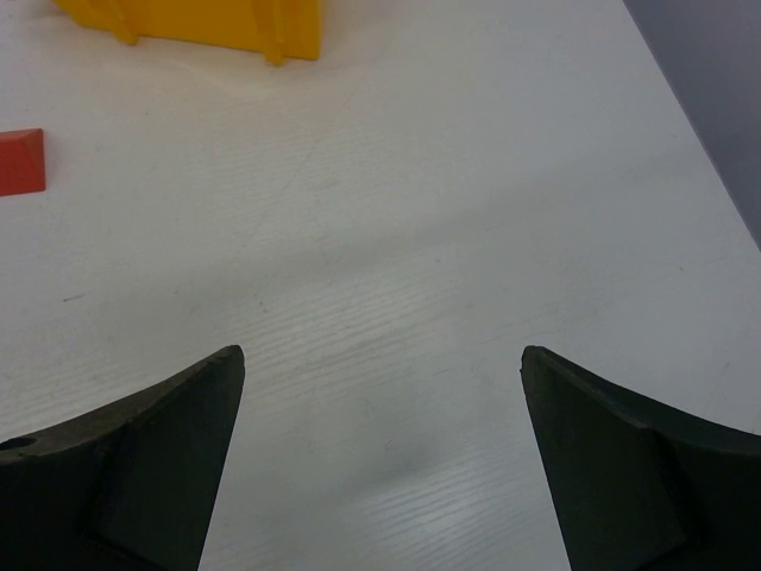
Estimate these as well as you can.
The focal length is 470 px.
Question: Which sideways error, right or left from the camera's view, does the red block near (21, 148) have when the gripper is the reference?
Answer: left

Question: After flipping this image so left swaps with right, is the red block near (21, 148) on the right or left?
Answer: right

